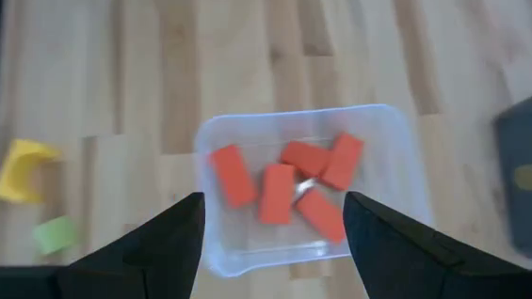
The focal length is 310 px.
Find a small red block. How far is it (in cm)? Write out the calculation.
Pixel: (346, 152)
Edge pixels: (333, 186), (353, 137)
Apparent size = sqrt((353 - 333)^2 + (186 - 137)^2) = 53 px
True size ≈ 6.2 cm
Depth = focal length * true size / apparent size = 310 * 6.2 / 53 = 36.3 cm
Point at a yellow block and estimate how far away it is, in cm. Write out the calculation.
Pixel: (30, 152)
Edge pixels: (14, 202), (38, 141)
Apparent size = sqrt((38 - 14)^2 + (202 - 141)^2) = 66 px
True size ≈ 6.3 cm
Depth = focal length * true size / apparent size = 310 * 6.3 / 66 = 29.6 cm
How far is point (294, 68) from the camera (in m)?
0.380
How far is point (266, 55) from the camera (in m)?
0.381
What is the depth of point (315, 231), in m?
0.338
